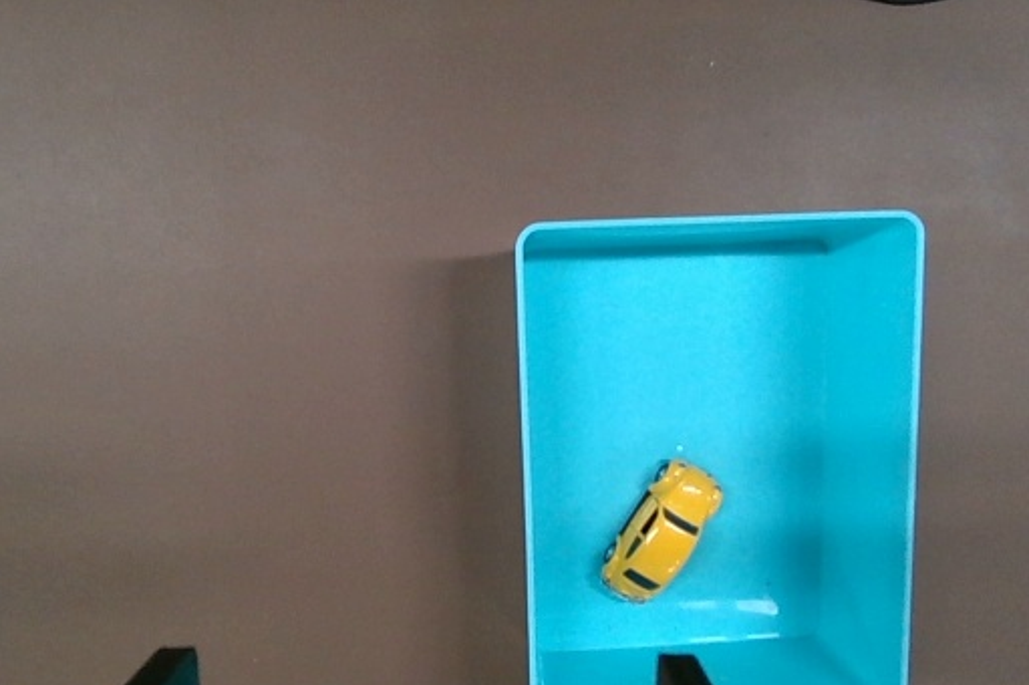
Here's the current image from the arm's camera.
In image terms, the vertical direction the turquoise bin near <744, 345> must move to reach the yellow beetle car is down.
To be horizontally centred in the photo, the turquoise bin near <744, 345> would need to move left.
